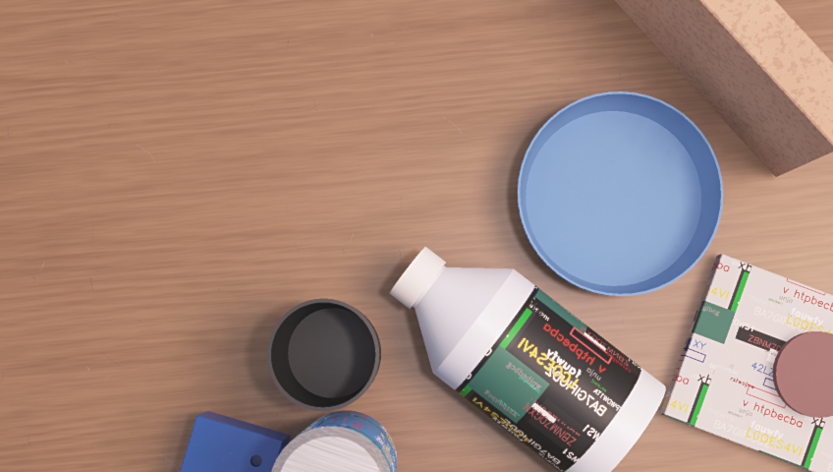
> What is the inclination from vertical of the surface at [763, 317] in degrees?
90
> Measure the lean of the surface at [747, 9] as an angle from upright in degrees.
90
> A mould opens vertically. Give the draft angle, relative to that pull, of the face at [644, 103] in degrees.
9
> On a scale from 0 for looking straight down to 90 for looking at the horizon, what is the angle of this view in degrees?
4
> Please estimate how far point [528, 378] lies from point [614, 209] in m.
0.116
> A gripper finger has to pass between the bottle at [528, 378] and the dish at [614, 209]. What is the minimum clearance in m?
0.012
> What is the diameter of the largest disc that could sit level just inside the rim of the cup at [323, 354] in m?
0.049
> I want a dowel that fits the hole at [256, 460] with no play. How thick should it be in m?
0.006
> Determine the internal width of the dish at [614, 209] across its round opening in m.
0.103
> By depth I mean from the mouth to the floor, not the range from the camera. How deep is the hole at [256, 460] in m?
0.006
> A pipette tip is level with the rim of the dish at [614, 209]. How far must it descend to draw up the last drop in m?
0.024
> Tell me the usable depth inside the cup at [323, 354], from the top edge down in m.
0.071
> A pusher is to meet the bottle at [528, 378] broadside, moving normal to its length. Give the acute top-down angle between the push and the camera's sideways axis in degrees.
52
